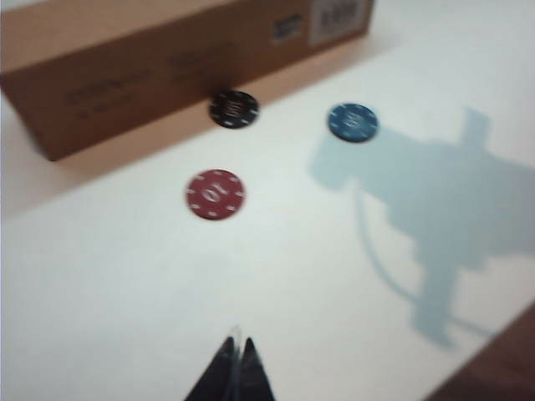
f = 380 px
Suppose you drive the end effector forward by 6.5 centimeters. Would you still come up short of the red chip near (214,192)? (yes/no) yes
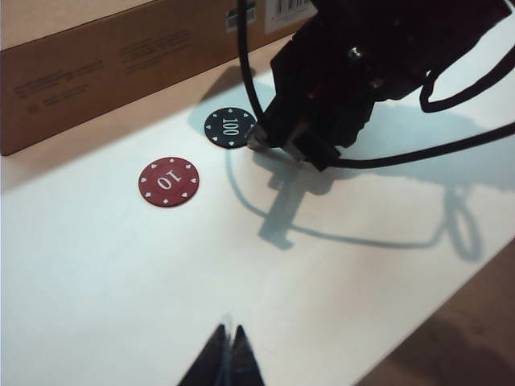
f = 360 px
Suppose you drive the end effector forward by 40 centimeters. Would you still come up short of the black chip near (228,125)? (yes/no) no
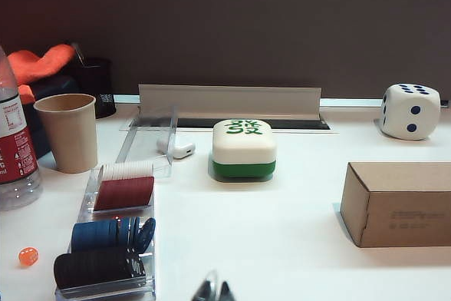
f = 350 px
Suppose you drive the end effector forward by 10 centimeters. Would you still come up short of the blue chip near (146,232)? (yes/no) yes
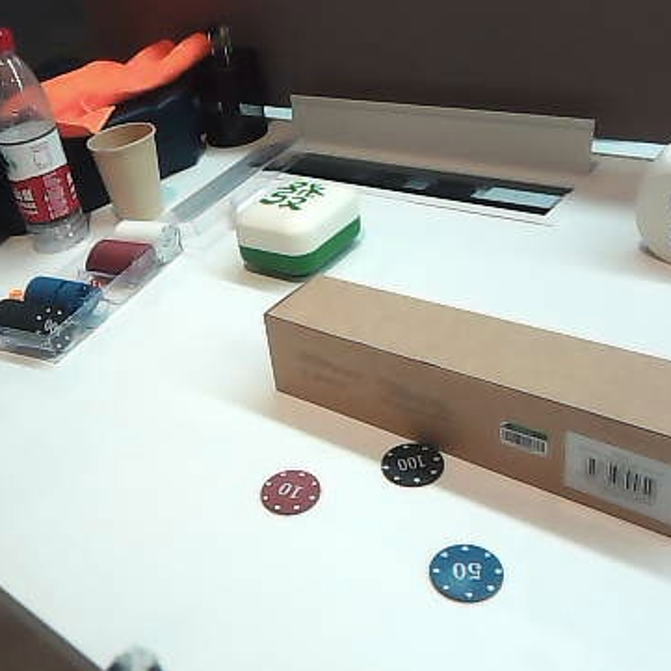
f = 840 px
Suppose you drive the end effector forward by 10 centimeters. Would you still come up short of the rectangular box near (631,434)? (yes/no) yes
